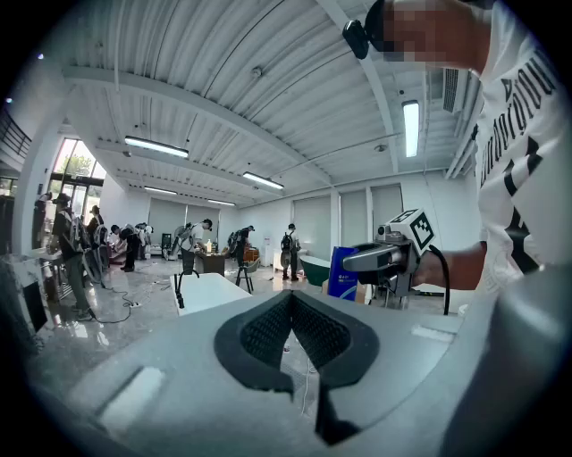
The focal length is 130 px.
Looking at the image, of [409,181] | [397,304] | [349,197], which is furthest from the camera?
[349,197]

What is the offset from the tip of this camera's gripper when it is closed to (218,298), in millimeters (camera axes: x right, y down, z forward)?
(-728, 701, 1108)

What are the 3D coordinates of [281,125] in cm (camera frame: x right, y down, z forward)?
(-10.5, -158.6, 182.9)

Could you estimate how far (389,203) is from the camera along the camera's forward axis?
9.770 feet

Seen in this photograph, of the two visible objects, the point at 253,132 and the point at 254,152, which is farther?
the point at 254,152

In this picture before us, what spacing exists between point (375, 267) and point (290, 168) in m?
2.999

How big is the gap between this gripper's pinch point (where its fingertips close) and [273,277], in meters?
4.120

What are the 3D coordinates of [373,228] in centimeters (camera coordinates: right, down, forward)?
(220.3, 6.9, 315.7)

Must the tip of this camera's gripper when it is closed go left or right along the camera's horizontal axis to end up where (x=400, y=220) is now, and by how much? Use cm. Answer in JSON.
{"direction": "right", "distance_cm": 22.2}

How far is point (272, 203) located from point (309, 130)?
3743 mm

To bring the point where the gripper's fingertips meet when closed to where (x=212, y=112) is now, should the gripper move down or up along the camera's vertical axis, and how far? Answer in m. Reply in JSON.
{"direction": "up", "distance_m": 1.504}

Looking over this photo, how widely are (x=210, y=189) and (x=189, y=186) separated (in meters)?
0.798

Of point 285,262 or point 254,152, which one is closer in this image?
point 254,152

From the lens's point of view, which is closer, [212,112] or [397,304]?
[212,112]

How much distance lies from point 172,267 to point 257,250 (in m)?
3.229

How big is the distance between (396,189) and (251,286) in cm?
426.2

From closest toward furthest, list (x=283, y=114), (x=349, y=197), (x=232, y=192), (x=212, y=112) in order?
(x=212, y=112) → (x=283, y=114) → (x=349, y=197) → (x=232, y=192)

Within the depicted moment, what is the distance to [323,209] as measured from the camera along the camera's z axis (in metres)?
4.228

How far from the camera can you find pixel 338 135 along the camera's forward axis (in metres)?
1.936

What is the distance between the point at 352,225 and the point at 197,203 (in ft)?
19.208

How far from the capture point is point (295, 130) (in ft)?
6.365

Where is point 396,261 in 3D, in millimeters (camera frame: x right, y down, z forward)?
(189, 61, 195)

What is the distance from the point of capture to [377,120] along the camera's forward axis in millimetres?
1435

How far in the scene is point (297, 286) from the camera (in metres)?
3.273

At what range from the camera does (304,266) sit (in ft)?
11.602

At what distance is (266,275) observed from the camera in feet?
13.249

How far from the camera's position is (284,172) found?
3242 millimetres
